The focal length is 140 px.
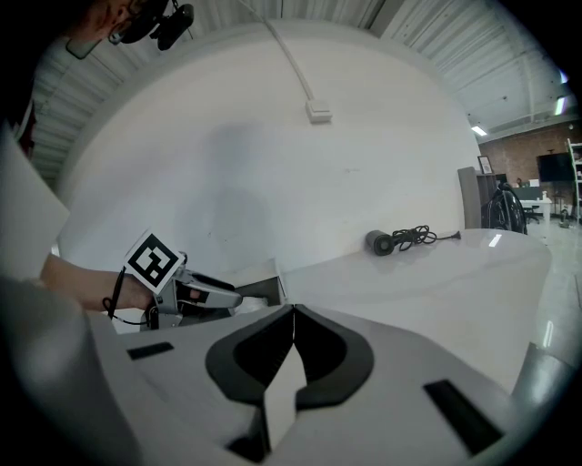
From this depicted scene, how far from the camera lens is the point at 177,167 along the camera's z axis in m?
0.425

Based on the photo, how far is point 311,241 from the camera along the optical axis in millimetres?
493

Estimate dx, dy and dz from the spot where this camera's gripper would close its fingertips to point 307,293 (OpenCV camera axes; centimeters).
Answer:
(4.6, 8.9, 21.9)

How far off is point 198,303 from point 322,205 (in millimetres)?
452

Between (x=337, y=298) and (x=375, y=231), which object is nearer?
(x=337, y=298)

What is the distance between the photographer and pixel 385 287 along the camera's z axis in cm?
25.4

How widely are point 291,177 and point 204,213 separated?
0.346 m

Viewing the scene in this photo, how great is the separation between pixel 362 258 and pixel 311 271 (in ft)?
0.583

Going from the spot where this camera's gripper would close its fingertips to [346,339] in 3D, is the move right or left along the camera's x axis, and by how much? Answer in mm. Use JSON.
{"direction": "right", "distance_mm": 34}

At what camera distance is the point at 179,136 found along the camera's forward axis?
0.408 m

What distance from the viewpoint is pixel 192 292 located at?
0.576 ft

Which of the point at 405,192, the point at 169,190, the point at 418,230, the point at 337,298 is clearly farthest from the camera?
the point at 405,192

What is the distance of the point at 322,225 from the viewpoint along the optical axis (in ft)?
1.606

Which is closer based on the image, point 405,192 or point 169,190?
point 169,190

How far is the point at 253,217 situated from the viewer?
1.543 feet

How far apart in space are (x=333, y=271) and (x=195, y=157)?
2.127ft

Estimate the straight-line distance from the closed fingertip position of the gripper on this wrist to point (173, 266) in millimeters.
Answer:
159

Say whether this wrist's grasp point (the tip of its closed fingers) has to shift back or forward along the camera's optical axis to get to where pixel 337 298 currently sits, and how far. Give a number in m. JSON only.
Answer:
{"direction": "forward", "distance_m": 0.165}

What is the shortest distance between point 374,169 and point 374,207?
0.508 ft

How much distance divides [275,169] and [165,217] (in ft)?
1.611

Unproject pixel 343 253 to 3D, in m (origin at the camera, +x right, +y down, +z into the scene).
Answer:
(0.196, 0.066, 0.507)

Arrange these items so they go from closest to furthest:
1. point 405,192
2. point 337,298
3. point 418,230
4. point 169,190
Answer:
point 337,298 → point 418,230 → point 169,190 → point 405,192

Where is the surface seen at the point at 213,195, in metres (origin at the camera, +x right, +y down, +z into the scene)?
(-0.288, -0.150, 0.451)

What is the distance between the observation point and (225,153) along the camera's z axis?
0.436m

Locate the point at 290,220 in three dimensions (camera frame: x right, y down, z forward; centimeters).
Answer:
(-0.6, -5.4, 48.0)

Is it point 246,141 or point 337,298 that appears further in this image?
point 246,141

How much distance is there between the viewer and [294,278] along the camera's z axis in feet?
1.393
